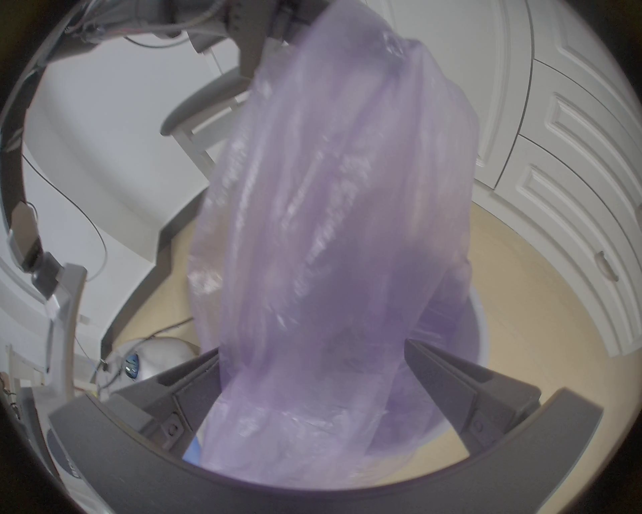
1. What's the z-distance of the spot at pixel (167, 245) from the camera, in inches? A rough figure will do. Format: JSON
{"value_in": 29}
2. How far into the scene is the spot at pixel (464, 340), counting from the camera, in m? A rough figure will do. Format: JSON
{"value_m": 0.13}
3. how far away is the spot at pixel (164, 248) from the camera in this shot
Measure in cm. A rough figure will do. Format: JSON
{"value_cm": 72}
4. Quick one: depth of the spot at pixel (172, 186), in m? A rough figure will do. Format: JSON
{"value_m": 0.68}
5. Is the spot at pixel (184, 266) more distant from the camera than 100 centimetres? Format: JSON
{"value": false}
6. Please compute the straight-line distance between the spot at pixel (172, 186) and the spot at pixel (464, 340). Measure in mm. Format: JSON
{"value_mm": 1147}
